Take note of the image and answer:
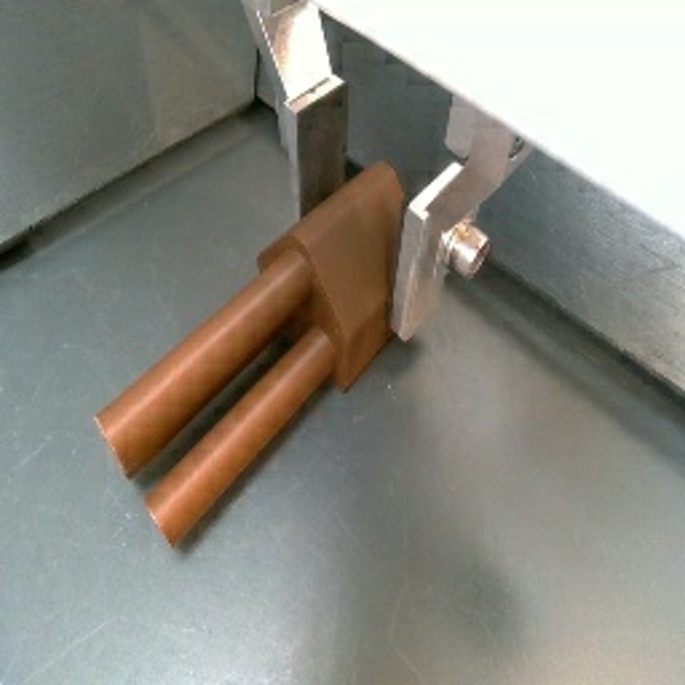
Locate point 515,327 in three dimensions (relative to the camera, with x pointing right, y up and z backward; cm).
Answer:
(6.6, 0.5, -15.4)

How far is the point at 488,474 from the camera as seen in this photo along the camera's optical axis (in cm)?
12.4

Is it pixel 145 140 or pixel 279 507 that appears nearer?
pixel 279 507

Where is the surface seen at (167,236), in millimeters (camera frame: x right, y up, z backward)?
(-69, 34, -172)

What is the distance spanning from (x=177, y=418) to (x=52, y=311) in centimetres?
7.6

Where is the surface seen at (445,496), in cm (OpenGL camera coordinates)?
(3.2, -3.3, -12.0)

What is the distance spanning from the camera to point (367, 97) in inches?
7.21

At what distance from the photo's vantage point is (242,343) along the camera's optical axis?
120mm

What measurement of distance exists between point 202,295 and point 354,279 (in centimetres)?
6.0

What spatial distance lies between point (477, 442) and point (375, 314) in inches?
1.75

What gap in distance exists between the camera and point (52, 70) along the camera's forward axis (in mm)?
163

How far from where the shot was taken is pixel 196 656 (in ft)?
0.324

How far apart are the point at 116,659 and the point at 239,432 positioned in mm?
50

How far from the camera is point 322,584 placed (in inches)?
4.23

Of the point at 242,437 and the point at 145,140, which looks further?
the point at 145,140

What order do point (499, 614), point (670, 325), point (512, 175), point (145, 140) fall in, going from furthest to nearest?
point (145, 140) > point (512, 175) > point (670, 325) > point (499, 614)

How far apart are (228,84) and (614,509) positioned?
0.205 meters

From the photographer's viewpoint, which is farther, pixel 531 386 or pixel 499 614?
pixel 531 386

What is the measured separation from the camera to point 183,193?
187mm

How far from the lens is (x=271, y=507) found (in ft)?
0.385

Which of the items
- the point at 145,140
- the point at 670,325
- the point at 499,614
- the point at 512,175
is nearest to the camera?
the point at 499,614

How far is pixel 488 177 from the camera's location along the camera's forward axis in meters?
0.111

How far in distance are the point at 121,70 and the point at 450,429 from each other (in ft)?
0.568
